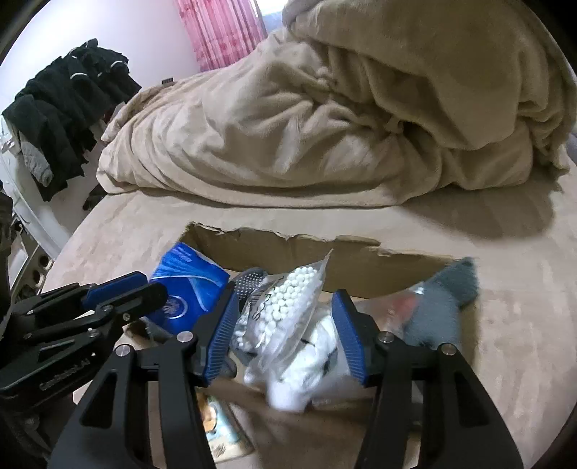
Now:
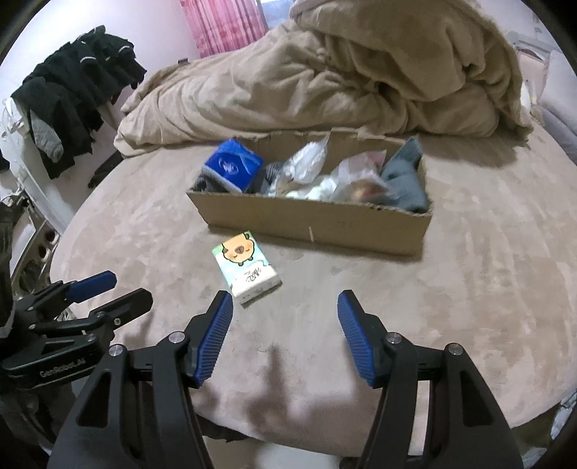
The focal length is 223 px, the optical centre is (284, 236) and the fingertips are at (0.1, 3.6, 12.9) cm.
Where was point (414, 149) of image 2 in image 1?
[469, 280]
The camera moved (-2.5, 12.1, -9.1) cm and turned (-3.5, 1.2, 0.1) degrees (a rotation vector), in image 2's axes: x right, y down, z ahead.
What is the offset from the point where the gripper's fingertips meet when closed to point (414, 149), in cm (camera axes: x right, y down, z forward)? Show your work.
Match in image 1: (469, 280)
Lens distortion: too large to triangulate
Depth by eye ≈ 20.3 cm
Right of the camera ≈ 14.4 cm
Down from the camera ≈ -9.6 cm
From the fingertips = (right, down, depth) − fingertips = (14.4, -9.6, 20.3) − (0.1, 3.6, 12.9) = (14.3, -13.2, 7.4) cm
If I closed now, would that point be between the fingertips? no
